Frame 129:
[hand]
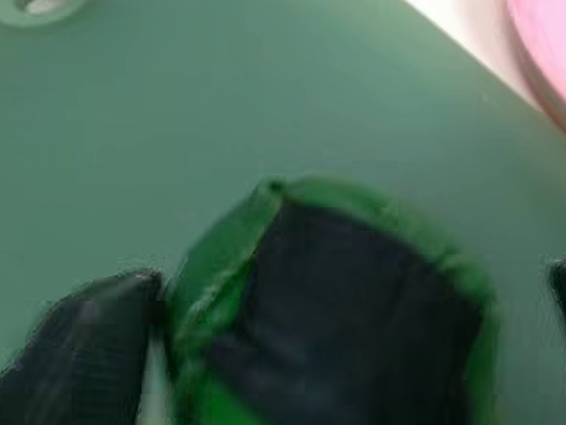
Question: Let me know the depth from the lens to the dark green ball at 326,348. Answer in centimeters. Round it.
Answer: Its depth is about 8 cm.

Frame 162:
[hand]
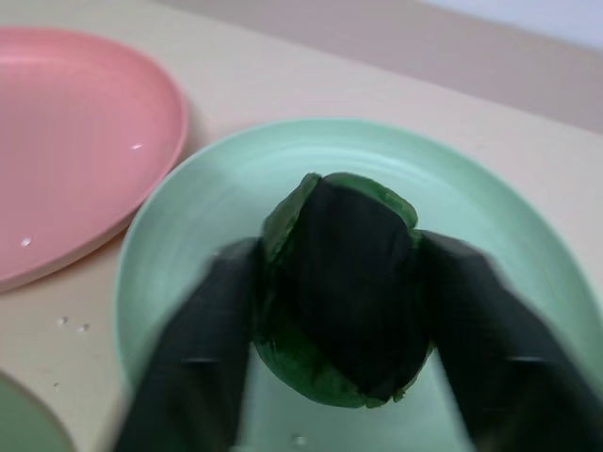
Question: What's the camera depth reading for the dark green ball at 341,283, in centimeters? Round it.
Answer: It's 8 cm away.

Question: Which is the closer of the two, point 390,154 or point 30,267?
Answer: The nearer one is point 30,267.

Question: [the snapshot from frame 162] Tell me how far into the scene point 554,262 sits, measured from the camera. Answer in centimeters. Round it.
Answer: The camera is 17 cm from point 554,262.

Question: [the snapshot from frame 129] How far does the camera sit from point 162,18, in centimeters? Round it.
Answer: About 19 cm.

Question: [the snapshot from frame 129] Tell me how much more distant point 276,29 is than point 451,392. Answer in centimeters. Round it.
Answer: Estimated 10 cm.

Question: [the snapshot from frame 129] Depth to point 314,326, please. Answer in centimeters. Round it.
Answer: Approximately 9 cm.

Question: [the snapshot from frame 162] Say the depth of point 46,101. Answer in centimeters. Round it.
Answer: Depth: 23 cm.

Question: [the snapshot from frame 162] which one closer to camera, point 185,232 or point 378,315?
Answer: Point 378,315, by the look of it.

